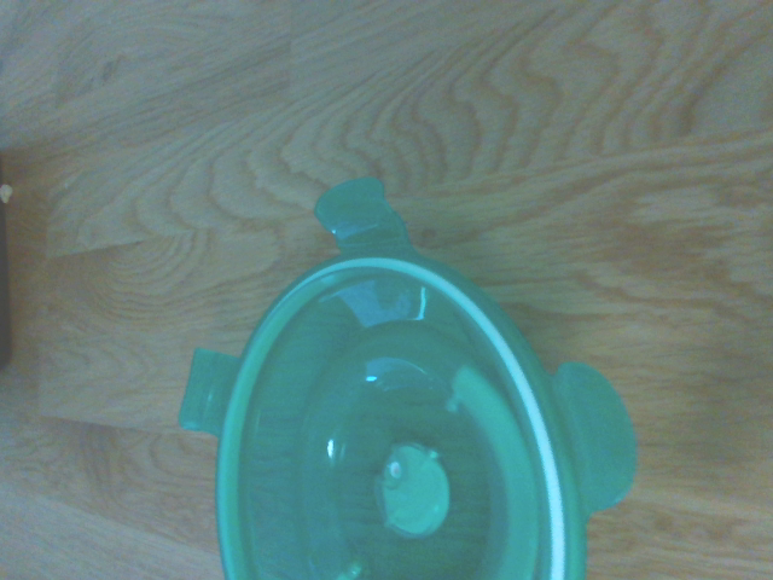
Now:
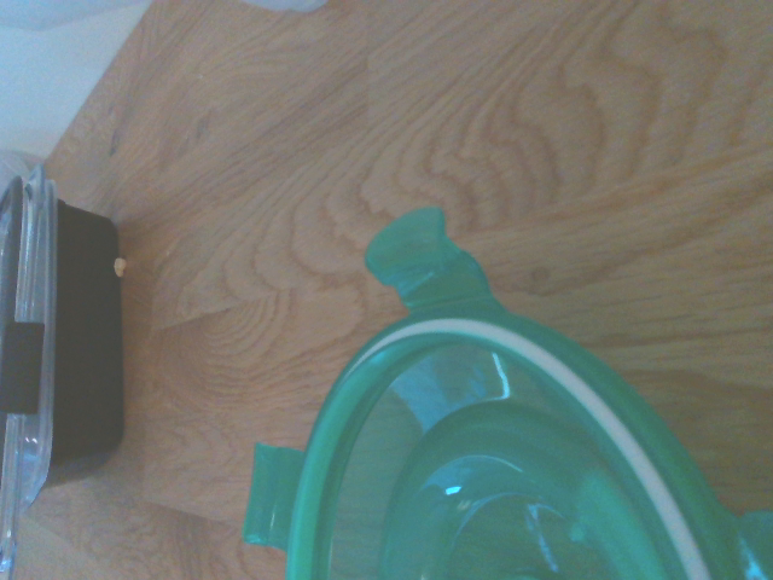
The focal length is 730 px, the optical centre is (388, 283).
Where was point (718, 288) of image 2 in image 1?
[544, 250]
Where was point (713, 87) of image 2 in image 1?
[552, 118]
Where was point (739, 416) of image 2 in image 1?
[551, 331]
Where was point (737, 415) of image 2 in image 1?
[550, 330]
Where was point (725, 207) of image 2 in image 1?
[553, 199]
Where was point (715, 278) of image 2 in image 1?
[544, 244]
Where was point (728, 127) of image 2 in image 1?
[559, 147]
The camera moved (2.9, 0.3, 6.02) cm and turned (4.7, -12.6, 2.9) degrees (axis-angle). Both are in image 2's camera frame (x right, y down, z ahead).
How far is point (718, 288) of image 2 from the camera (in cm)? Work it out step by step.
In image 1: (544, 250)
Lens distortion: small
With the camera's turn undone = (544, 250) rotated by (-4.7, 12.6, -2.9) degrees = (722, 297)
Shift in y = 297 - 288 = 9 px, too small to triangulate
Depth: about 13.4 cm
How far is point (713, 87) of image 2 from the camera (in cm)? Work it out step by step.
In image 1: (552, 118)
Lens distortion: small
With the camera's turn undone = (552, 118) rotated by (-4.7, 12.6, -2.9) degrees = (720, 157)
Shift in y = 157 - 87 = 70 px
Pixels from centre = 157 - 283 = -126 px
Depth = (focal length * move down - pixels from centre * move ahead) / shift = (730 * 0.3 - (-126) * 6.02) / 70 = (219 - (-758.52)) / 70 = 977.52 / 70 = 14.0 cm
